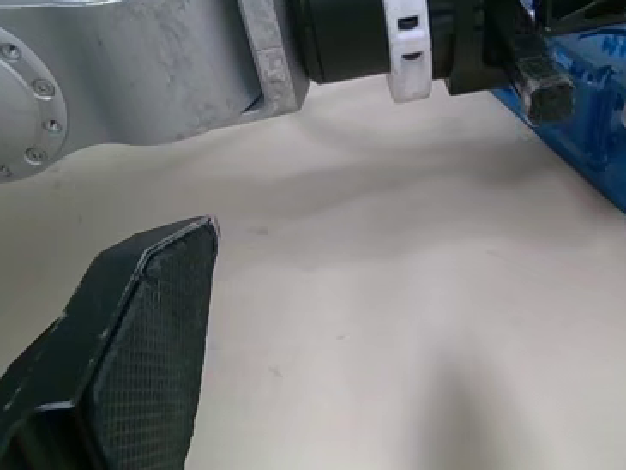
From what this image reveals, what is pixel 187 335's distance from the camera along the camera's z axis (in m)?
0.090

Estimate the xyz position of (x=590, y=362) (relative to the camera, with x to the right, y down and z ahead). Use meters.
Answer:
(0.076, 0.035, 0.180)

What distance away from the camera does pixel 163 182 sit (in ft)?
0.871

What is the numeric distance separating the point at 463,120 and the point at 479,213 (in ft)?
0.209

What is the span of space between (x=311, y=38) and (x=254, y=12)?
0.019m

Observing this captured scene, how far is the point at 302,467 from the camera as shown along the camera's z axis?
0.166m

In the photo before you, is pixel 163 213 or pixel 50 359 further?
pixel 163 213

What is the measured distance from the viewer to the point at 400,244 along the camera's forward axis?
0.225 metres

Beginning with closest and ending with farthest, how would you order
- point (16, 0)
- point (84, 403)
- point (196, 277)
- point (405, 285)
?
point (84, 403) < point (196, 277) < point (16, 0) < point (405, 285)

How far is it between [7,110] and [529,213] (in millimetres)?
163

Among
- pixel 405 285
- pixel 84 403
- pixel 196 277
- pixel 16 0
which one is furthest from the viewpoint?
pixel 405 285

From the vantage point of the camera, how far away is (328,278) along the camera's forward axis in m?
0.215

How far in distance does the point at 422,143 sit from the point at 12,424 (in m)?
0.229

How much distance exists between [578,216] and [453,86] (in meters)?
0.076

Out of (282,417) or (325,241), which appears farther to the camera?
(325,241)

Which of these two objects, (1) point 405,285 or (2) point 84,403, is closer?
(2) point 84,403

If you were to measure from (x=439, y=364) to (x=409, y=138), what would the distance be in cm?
11.8

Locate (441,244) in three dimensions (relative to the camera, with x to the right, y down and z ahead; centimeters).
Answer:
(4.3, 0.3, 22.3)

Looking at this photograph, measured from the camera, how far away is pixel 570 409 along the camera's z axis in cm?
16.9

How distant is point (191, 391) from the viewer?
0.294 feet

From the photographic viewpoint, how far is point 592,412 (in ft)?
0.549

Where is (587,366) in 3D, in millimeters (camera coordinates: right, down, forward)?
(74, 36, 179)

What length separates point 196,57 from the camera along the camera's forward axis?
165 mm
